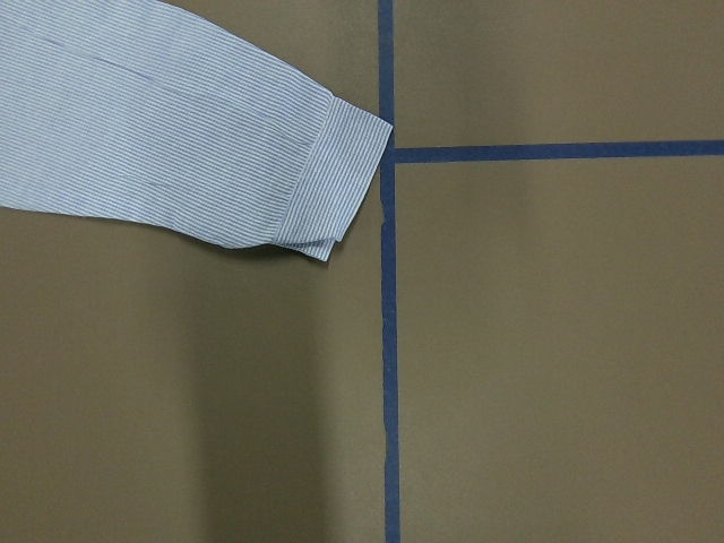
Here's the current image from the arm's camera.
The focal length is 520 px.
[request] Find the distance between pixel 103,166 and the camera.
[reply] Its depth is about 0.35 metres.
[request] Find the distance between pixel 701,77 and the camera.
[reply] Its depth is about 0.34 metres.
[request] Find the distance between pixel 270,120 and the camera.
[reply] Its depth is about 0.35 metres.
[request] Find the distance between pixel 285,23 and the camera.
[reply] Its depth is about 0.35 metres.
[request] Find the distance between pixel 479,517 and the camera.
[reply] Its depth is about 0.35 metres.
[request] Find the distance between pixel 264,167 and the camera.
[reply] Its depth is about 0.35 metres.
